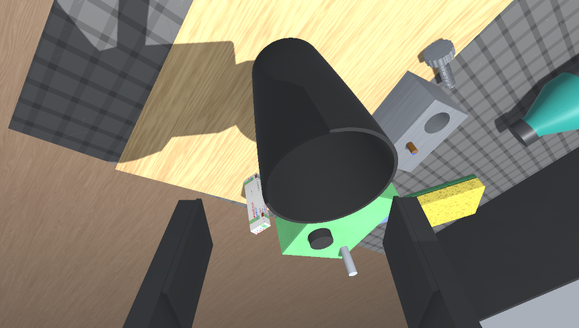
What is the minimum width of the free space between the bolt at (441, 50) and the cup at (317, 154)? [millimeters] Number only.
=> 86
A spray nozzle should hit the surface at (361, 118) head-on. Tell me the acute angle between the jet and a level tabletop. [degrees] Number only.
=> 2
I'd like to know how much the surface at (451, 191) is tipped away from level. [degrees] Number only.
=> 90
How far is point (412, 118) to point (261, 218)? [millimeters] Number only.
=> 165
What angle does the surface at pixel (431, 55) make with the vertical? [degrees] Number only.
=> 0
